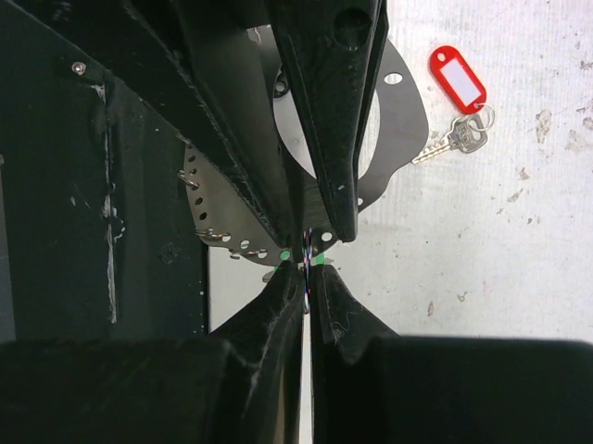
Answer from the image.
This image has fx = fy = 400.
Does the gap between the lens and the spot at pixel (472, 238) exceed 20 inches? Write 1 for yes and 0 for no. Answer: 0
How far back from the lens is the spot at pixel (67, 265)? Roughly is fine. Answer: 11 inches.
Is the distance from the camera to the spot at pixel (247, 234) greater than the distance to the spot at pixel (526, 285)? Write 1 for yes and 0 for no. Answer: 0
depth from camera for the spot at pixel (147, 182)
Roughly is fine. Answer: 11 inches.
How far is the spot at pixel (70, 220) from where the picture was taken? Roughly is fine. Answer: 11 inches.
